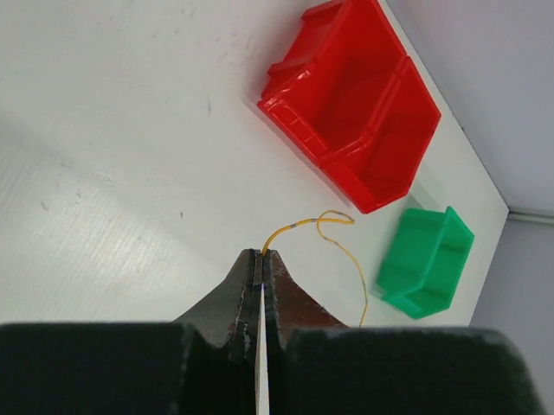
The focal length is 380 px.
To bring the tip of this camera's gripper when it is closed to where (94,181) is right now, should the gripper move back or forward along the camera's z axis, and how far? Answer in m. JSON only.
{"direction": "forward", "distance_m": 0.192}

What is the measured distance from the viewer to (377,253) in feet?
2.061

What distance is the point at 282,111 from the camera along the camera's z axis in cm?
42.3

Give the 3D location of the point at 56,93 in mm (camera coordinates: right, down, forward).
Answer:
(-187, -97, 313)

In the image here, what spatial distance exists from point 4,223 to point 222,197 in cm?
20.8

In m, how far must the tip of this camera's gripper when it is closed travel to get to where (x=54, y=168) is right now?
0.259

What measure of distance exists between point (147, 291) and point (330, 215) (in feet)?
0.905

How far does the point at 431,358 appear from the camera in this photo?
0.106 feet

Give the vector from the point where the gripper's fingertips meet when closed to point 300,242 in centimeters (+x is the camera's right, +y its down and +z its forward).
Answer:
(3.7, 2.8, 36.5)

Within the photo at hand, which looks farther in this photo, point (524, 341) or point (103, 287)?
point (524, 341)

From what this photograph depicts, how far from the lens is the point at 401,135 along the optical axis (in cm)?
56.5

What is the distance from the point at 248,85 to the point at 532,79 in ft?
1.543

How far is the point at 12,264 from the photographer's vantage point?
307mm

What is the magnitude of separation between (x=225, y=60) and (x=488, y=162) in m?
0.667

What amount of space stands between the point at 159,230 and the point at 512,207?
909mm

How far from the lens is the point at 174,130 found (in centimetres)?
38.3

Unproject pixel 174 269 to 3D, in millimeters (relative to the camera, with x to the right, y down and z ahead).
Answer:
(-110, 66, 400)

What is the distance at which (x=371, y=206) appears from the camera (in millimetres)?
534

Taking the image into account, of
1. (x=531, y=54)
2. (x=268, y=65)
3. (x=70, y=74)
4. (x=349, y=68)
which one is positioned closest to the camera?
(x=70, y=74)

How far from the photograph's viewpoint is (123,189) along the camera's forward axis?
0.357 meters

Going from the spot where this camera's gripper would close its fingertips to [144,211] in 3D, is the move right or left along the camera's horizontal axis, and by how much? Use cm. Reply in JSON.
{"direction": "left", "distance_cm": 12.8}

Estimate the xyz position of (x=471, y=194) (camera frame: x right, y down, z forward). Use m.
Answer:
(0.420, -0.029, 0.819)

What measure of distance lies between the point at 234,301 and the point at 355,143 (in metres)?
0.385

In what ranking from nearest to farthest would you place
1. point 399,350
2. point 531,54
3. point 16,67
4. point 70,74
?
point 399,350 → point 16,67 → point 70,74 → point 531,54

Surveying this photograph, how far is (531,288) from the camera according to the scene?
2.888 feet

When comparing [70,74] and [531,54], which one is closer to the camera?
[70,74]

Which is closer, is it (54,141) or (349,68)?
(54,141)
